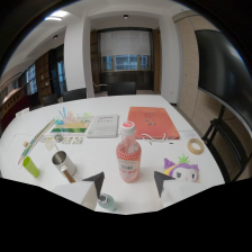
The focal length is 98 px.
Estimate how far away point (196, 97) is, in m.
1.702
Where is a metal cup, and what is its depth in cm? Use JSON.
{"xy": [63, 163], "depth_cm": 27.3}
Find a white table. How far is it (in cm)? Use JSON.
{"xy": [169, 109], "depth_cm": 78.7}
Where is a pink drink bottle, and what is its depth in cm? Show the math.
Pixel: (127, 153)
Opposite edges: (116, 152), (141, 152)
Size in pixels = 141 - 116 = 25 px
Actual size ~ 5.9 cm
Depth = focal length * actual size / size in pixels = 98 * 5.9 / 25 = 23.1 cm
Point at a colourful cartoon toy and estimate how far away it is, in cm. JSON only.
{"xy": [182, 169], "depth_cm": 24.0}
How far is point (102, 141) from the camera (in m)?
0.492
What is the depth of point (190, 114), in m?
2.016
